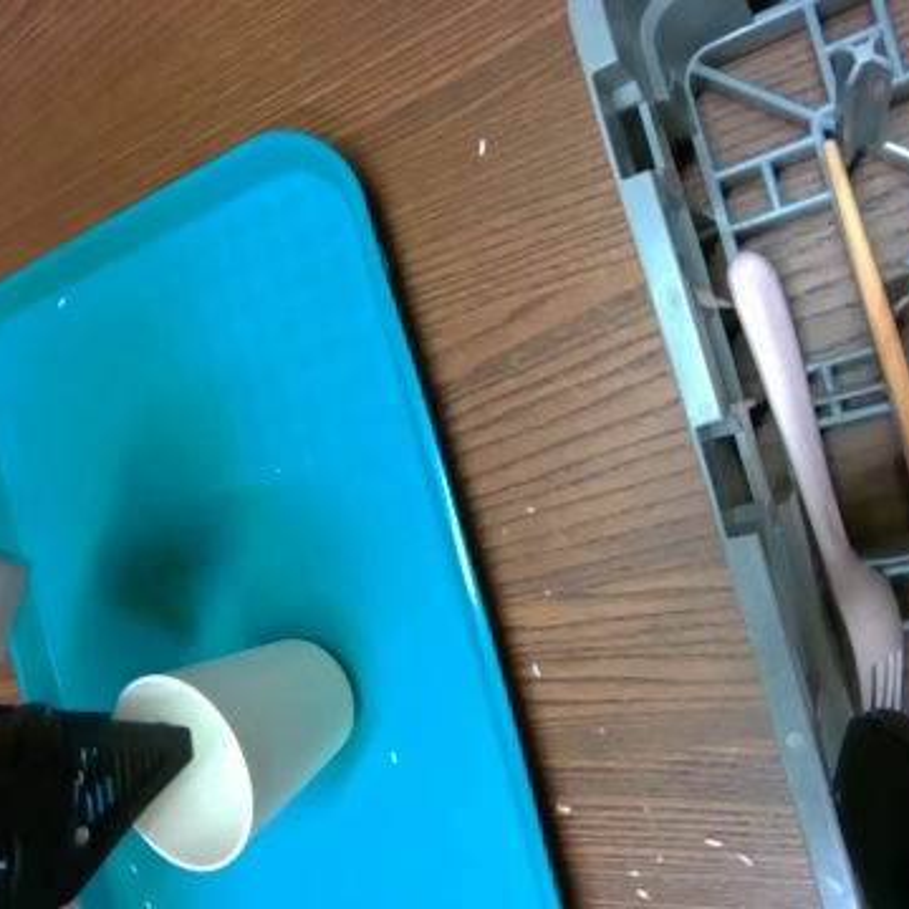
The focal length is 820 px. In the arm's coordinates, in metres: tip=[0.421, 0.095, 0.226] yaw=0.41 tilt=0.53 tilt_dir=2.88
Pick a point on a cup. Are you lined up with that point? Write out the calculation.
Cup: at (263, 703)
Where the gripper would land: (715, 486)
Offset right in the picture: about -0.159 m
Offset up in the picture: about -0.089 m
Picture right, in the arm's axes = (cos(yaw), sin(yaw)) = (cos(0.41), sin(0.41)) = (0.917, 0.399)
Picture up, in the arm's axes = (-sin(yaw), cos(yaw)) = (-0.399, 0.917)
Move = offset right * picture right + offset up * picture up = -0.159 * (0.917, 0.399) + (-0.089) * (-0.399, 0.917) = (-0.110, -0.145) m
Target = tip + move = (0.421, 0.095) + (-0.110, -0.145) = (0.311, -0.050) m
Distance to move = sqrt((-0.110)^2 + (-0.145)^2) = 0.182 m
Lined up (within 0.02 m)? 0.182 >= 0.02, so no
